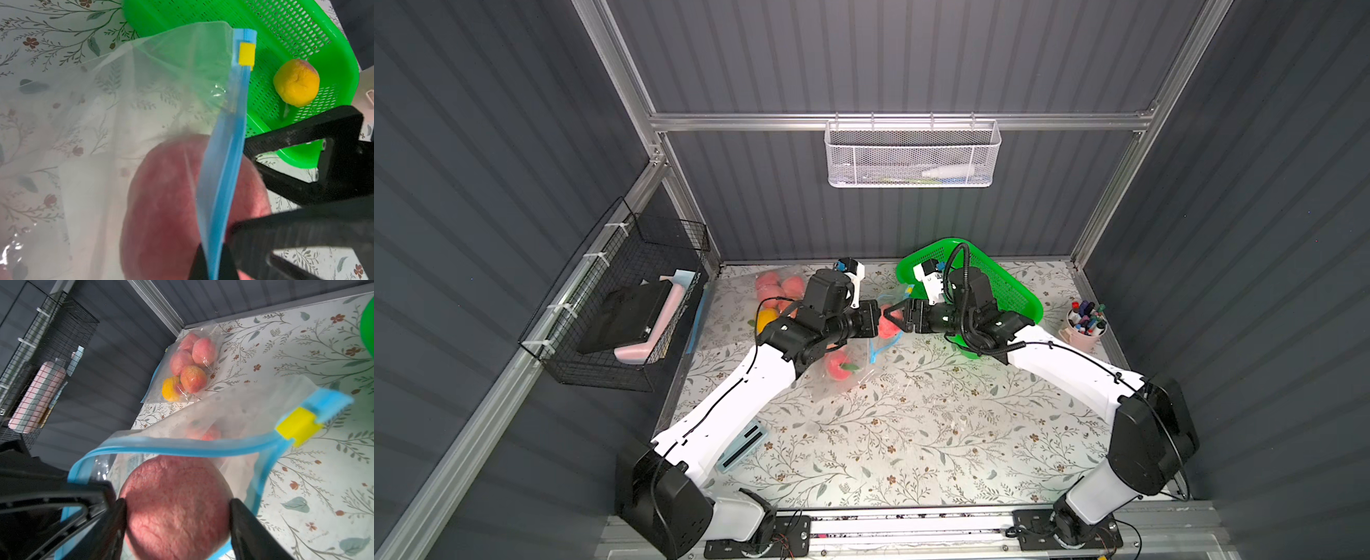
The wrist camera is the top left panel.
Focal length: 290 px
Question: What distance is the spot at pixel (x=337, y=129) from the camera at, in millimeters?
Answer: The spot at pixel (x=337, y=129) sits about 147 millimeters away.

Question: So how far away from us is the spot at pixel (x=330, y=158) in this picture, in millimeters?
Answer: 153 millimeters, roughly.

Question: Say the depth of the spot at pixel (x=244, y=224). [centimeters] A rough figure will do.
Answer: 11 centimeters, roughly.

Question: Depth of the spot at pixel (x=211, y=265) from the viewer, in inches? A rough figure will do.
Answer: Looks like 3 inches.

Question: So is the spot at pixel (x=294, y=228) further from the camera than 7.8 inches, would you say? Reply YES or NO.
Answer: NO

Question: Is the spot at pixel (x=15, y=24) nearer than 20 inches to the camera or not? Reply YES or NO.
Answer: YES

